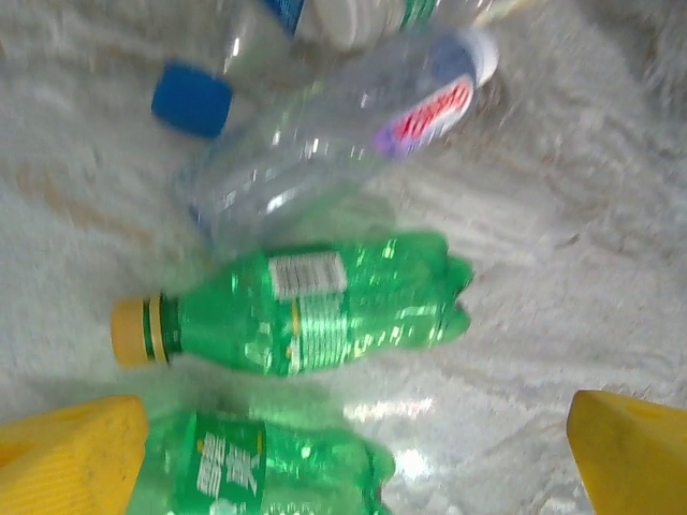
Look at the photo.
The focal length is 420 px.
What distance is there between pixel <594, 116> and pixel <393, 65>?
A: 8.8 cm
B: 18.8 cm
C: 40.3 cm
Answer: B: 18.8 cm
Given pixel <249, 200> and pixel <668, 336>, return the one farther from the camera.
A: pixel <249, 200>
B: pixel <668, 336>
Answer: B: pixel <668, 336>
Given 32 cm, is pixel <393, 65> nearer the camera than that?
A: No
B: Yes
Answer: B: Yes
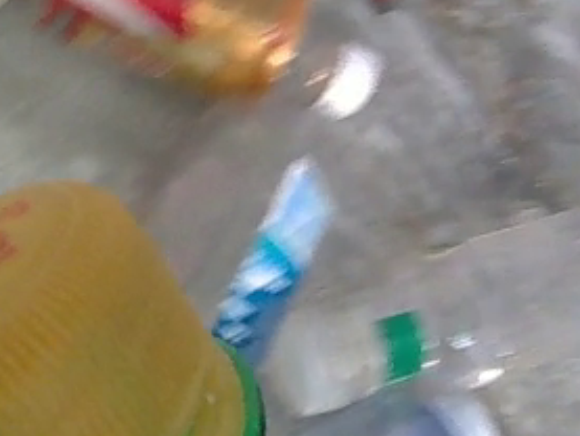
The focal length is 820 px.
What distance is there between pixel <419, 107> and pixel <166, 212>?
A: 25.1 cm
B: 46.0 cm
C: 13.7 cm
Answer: C: 13.7 cm
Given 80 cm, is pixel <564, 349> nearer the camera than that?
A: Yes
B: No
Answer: A: Yes
